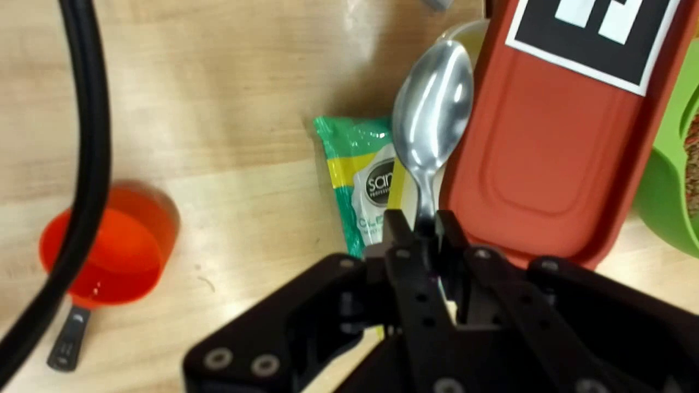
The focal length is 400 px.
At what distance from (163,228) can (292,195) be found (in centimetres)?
9.6

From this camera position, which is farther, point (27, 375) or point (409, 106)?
point (27, 375)

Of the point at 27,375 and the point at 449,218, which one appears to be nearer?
the point at 449,218

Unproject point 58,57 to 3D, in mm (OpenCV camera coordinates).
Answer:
(-190, -91, 262)

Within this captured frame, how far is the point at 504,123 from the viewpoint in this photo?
0.24 m

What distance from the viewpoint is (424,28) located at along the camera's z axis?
1.055ft

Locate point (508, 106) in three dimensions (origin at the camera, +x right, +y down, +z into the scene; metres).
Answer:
(0.093, -0.053, 0.236)

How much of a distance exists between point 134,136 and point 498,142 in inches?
9.63

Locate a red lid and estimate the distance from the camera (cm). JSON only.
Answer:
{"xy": [537, 164], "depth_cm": 24.7}

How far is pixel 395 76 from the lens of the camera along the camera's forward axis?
32.3cm

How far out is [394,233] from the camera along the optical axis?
5.99 inches

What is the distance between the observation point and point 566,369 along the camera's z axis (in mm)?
73

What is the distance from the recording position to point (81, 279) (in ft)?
0.90

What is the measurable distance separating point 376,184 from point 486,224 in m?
0.08

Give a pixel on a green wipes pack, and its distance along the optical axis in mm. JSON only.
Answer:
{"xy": [350, 142], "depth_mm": 288}

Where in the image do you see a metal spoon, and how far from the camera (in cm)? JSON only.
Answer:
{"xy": [434, 107], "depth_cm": 15.5}

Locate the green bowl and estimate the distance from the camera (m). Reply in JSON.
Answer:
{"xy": [663, 191], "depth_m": 0.320}

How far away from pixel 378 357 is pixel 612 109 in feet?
0.79

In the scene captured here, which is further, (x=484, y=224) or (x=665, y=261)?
(x=665, y=261)

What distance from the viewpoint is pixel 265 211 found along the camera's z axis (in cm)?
31.7

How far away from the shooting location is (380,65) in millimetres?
318
